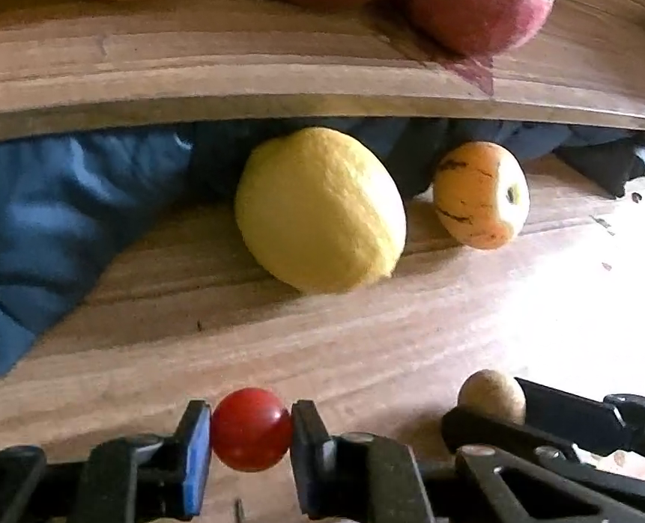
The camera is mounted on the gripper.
Locate the small red tomato and estimate the distance from the camera (cm). Write "None" for anything that's not in the picture.
251,430, 13.4 cm
What's the camera's distance to the brown fruit @ 491,395? Write "None" for anything that's not in the picture.
About 18.7 cm
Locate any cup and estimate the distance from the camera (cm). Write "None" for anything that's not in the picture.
None
Guess how far the surface at 340,330 is from the lens.
About 20.7 cm
Tell me how far it is between the surface at 471,113 and the surface at 325,374.
About 11.7 cm
